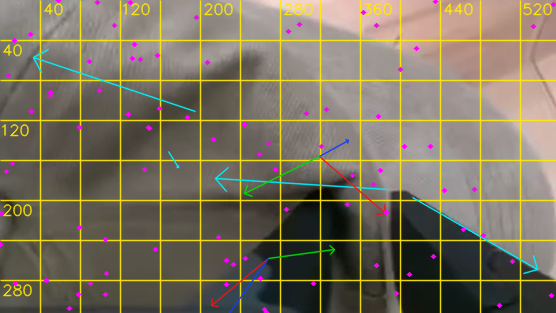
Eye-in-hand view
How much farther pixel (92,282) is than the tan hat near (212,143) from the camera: twenty-three millimetres.
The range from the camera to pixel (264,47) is one hundred twelve millimetres.
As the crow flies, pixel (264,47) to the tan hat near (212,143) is twenty-five millimetres.
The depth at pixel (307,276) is sixty-nine millimetres.
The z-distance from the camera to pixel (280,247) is seventy-eight millimetres.
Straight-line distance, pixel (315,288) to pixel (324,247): twelve millimetres.
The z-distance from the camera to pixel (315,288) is seventy-one millimetres.
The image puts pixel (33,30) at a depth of one hundred twelve millimetres.
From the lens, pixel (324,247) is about eighty-two millimetres away.
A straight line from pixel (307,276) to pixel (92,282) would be eighty-seven millimetres long.
